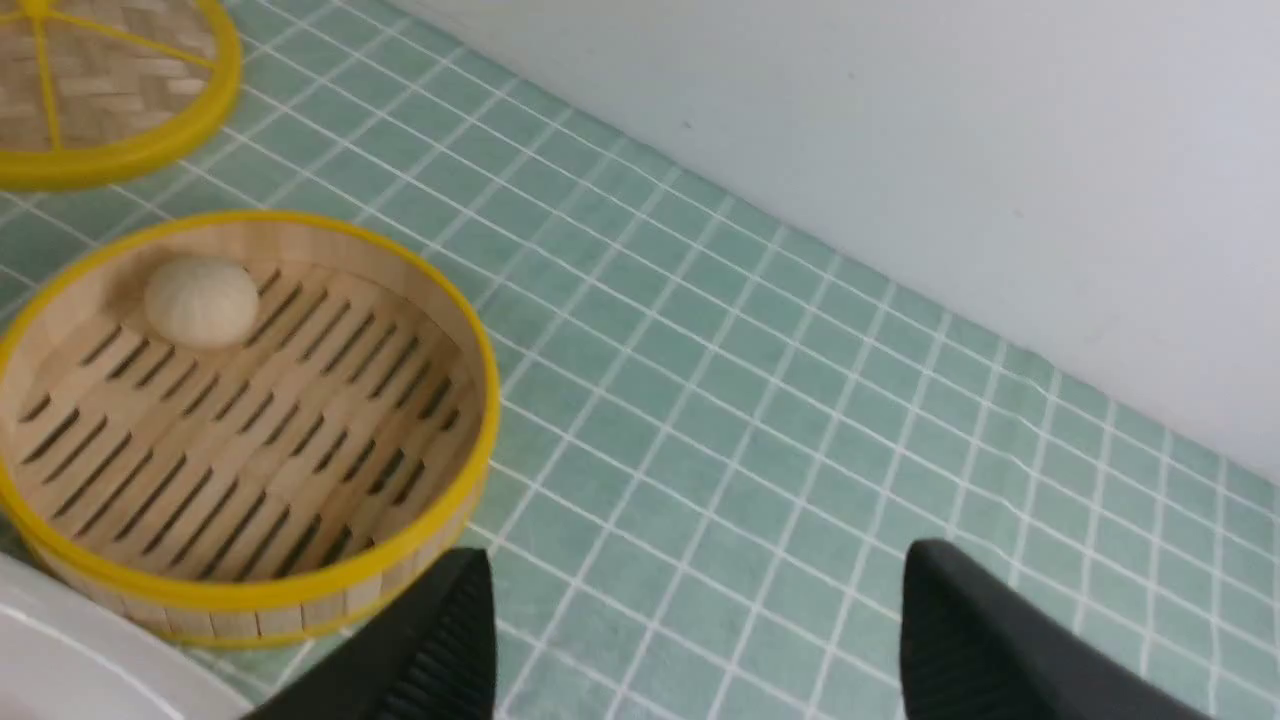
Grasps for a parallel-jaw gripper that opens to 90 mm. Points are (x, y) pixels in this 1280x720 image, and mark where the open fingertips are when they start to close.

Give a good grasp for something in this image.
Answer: [[126, 333], [282, 312]]

